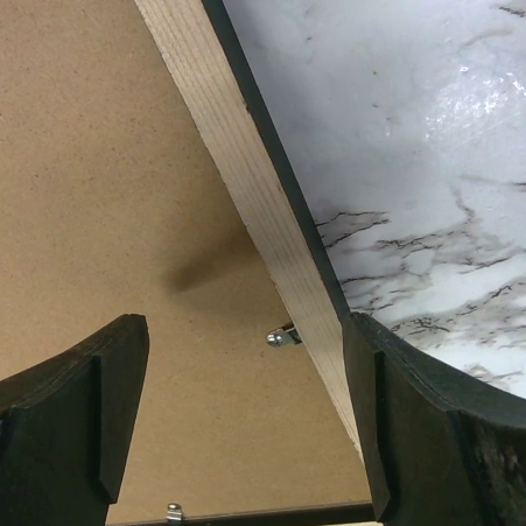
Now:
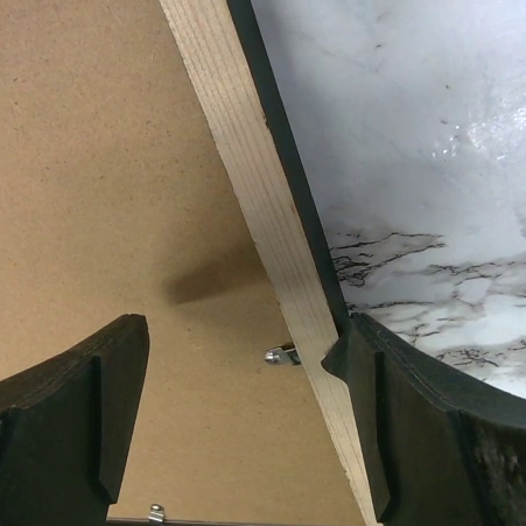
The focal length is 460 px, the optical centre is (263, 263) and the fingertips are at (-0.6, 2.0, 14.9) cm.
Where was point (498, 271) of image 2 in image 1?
[439, 241]
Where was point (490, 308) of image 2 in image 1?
[436, 277]
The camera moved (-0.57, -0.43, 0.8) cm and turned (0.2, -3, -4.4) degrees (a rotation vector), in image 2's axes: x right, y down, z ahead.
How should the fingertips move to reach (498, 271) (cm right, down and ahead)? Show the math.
Same point in image 1: (439, 241)
Lens distortion: small
Without the rotation = (439, 241) rotated by (-0.2, 3, 4.4) degrees = (468, 257)
Parallax in x = 468 - 498 = -30 px
Pixels from centre = 468 - 263 = 205 px
Depth = (focal length * move right - pixels from centre * move ahead) / parallax = (460 * (-0.57) - 205 * 0.8) / (-30) = (-262.2 - 164) / (-30) = -426.2 / (-30) = 14.2 cm
Right of the camera = (x - centre x) * depth / focal length = (498 - 263) * 14.2 / 460 = 7.3 cm
Down from the camera = (y - centre y) * depth / focal length = (271 - 263) * 14.2 / 460 = 0.2 cm
From the fingertips = (right, down, depth) - fingertips = (7.3, 0.2, 14.2) - (-0.6, 2.0, 14.9) = (7.9, -1.8, -0.7) cm
Would closing now pinch that exact spot? no
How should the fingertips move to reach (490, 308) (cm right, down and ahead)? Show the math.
Same point in image 1: (436, 277)
Lens distortion: small
Without the rotation = (436, 277) rotated by (-0.2, 3, 4.4) degrees = (462, 293)
Parallax in x = 462 - 490 = -28 px
Pixels from centre = 462 - 263 = 199 px
Depth = (focal length * move right - pixels from centre * move ahead) / parallax = (460 * (-0.57) - 199 * 0.8) / (-28) = (-262.2 - 159.2) / (-28) = -421.4 / (-28) = 15.0 cm
Right of the camera = (x - centre x) * depth / focal length = (490 - 263) * 15.0 / 460 = 7.4 cm
Down from the camera = (y - centre y) * depth / focal length = (308 - 263) * 15.0 / 460 = 1.5 cm
From the fingertips = (right, down, depth) - fingertips = (7.4, 1.5, 15.0) - (-0.6, 2.0, 14.9) = (8.0, -0.5, 0.1) cm
Would closing now pinch that exact spot? no
